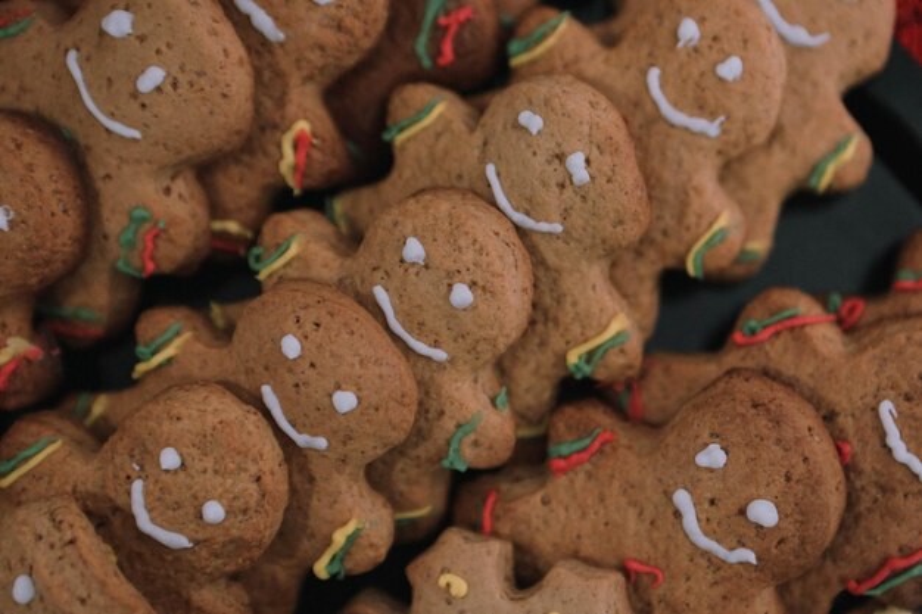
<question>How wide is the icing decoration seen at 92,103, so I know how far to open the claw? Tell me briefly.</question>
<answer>Best guess: 2 millimetres.</answer>
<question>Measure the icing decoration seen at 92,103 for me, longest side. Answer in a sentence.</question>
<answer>I make the icing decoration seen at 92,103 about 20 millimetres.</answer>
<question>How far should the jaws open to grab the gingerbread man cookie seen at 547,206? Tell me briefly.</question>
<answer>73 millimetres, roughly.</answer>
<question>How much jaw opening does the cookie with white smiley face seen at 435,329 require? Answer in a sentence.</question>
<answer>It's about 64 millimetres across.</answer>
